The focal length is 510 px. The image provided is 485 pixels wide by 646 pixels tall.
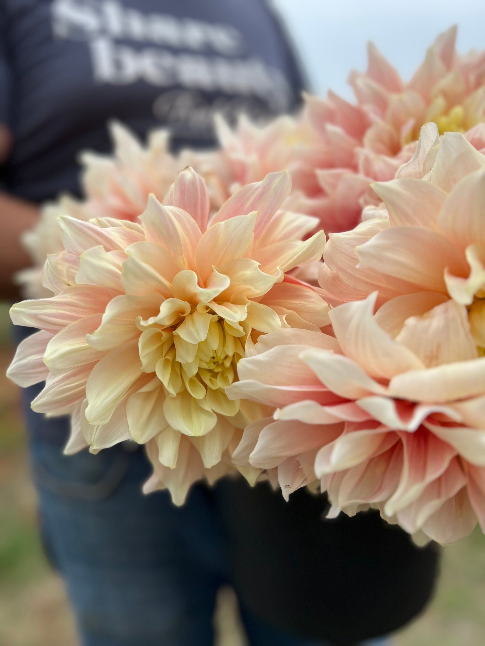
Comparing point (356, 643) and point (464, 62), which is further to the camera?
point (356, 643)

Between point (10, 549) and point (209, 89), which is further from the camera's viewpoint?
point (10, 549)

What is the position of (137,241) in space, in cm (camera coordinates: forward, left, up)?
(20, 4, 3)

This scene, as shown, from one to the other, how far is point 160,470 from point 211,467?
0.07 feet

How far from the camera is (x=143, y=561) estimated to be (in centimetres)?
58

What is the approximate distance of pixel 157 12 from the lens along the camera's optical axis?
66 cm

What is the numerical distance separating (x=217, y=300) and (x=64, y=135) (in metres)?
0.47

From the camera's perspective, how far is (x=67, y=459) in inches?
22.1

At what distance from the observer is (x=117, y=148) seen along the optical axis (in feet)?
1.17

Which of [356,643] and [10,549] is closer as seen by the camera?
[356,643]

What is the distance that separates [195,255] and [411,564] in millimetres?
259

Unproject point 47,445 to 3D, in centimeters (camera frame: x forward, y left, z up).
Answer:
(58, 22, -14)

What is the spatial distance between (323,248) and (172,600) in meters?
0.54

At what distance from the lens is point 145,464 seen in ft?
1.80

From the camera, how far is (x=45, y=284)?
0.21m

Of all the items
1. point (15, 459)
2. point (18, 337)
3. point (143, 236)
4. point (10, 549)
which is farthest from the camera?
point (15, 459)

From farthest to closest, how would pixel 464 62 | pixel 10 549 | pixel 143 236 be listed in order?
pixel 10 549
pixel 464 62
pixel 143 236

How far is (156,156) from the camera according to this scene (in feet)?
1.06

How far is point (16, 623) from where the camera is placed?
1187 millimetres

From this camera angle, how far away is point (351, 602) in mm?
342

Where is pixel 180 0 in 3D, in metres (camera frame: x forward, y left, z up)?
(0.69, 0.08, 0.44)

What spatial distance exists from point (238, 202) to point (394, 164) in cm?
8

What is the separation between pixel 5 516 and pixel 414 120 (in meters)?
1.63
